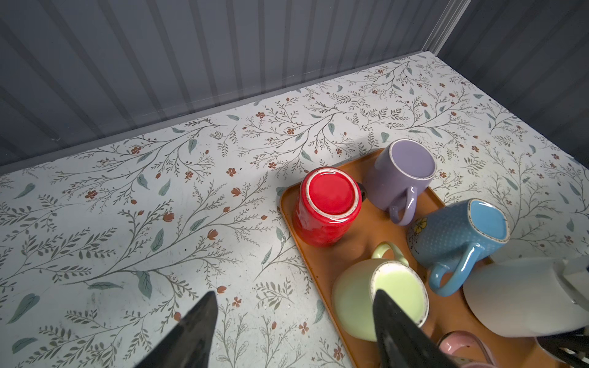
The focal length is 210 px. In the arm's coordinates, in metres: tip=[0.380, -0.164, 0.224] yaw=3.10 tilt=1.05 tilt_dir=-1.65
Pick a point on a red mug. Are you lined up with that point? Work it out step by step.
Red mug: pixel (328, 207)
Spot straight below the gripper: (282, 320)
Gap right in the picture ~ 0.053 m
Gap up in the picture ~ 0.109 m
Picture right, in the arm's axes = (cos(yaw), sin(yaw)) = (cos(3.10), sin(3.10)) = (-0.999, 0.042)
Picture up, in the arm's axes = (-sin(yaw), cos(yaw)) = (-0.042, -0.999)
Move = gap right * picture right + gap up * picture up = 0.053 * (-0.999, 0.042) + 0.109 * (-0.042, -0.999) = (-0.058, -0.107) m
New position = tip + move = (0.380, -0.164) + (-0.058, -0.107) = (0.322, -0.271) m
Distance to move = sqrt((-0.058)**2 + (-0.107)**2) = 0.122 m
Lined up (within 0.02 m)? 0.122 >= 0.02, so no
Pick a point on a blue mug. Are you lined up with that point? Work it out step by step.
Blue mug: pixel (461, 233)
Spot straight below the gripper: (282, 320)
Gap right in the picture ~ 0.215 m
Gap up in the picture ~ 0.081 m
Picture right, in the arm's axes = (cos(yaw), sin(yaw)) = (cos(3.10), sin(3.10)) = (-0.999, 0.042)
Picture up, in the arm's axes = (-sin(yaw), cos(yaw)) = (-0.042, -0.999)
Move = gap right * picture right + gap up * picture up = 0.215 * (-0.999, 0.042) + 0.081 * (-0.042, -0.999) = (-0.218, -0.072) m
New position = tip + move = (0.380, -0.164) + (-0.218, -0.072) = (0.162, -0.236) m
Distance to move = sqrt((-0.218)**2 + (-0.072)**2) = 0.230 m
Lined up (within 0.02 m)? 0.230 >= 0.02, so no
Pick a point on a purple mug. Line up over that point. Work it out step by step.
Purple mug: pixel (399, 177)
Spot straight below the gripper: (282, 320)
Gap right in the picture ~ 0.163 m
Gap up in the picture ~ 0.161 m
Picture right, in the arm's axes = (cos(yaw), sin(yaw)) = (cos(3.10), sin(3.10)) = (-0.999, 0.042)
Picture up, in the arm's axes = (-sin(yaw), cos(yaw)) = (-0.042, -0.999)
Move = gap right * picture right + gap up * picture up = 0.163 * (-0.999, 0.042) + 0.161 * (-0.042, -0.999) = (-0.170, -0.154) m
New position = tip + move = (0.380, -0.164) + (-0.170, -0.154) = (0.210, -0.318) m
Distance to move = sqrt((-0.170)**2 + (-0.154)**2) = 0.229 m
Already lined up (within 0.02 m)? 0.229 >= 0.02, so no
